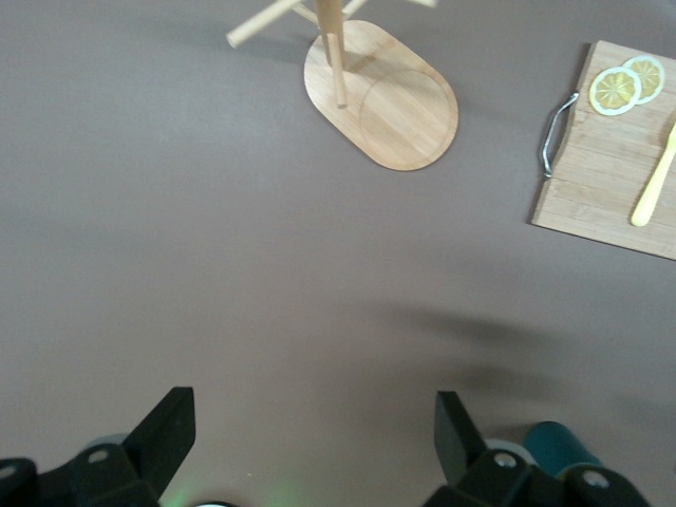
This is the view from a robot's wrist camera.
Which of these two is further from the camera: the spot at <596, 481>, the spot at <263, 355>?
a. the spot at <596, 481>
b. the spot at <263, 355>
b
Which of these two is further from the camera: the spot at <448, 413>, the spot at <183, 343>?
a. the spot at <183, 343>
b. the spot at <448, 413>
a
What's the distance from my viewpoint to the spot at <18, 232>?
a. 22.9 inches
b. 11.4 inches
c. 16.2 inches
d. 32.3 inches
a
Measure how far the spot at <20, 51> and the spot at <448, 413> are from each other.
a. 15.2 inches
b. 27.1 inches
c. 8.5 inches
b
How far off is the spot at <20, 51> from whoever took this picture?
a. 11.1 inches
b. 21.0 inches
b
